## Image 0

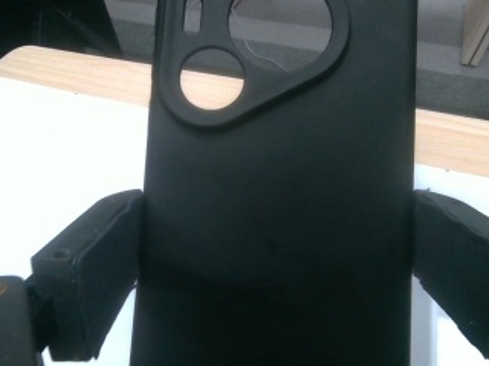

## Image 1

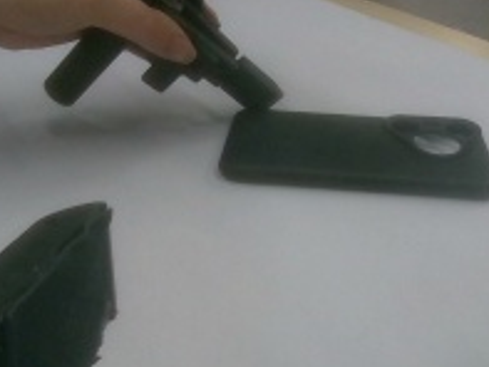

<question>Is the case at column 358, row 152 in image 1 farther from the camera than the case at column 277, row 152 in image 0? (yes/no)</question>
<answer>yes</answer>
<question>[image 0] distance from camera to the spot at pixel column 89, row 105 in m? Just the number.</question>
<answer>0.376</answer>
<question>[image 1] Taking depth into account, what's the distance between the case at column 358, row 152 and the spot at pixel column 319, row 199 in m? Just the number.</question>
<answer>0.046</answer>
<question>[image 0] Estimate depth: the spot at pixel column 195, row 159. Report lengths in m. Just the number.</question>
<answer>0.088</answer>
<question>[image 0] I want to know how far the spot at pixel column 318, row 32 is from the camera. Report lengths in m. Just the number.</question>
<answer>1.576</answer>
